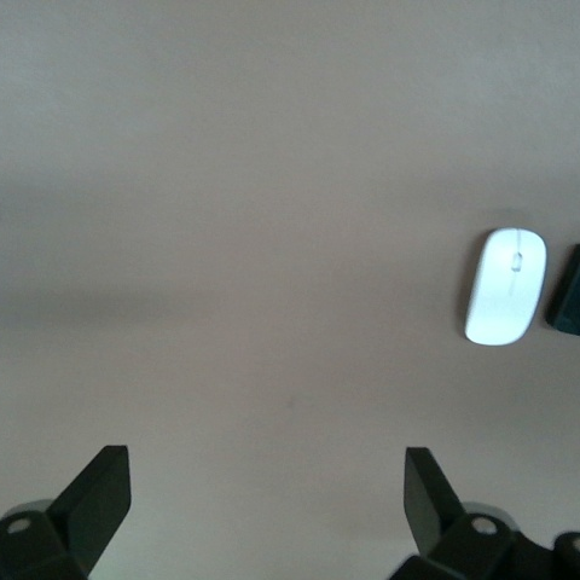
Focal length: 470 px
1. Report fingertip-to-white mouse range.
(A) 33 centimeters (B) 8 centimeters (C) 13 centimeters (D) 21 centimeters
(A) 33 centimeters
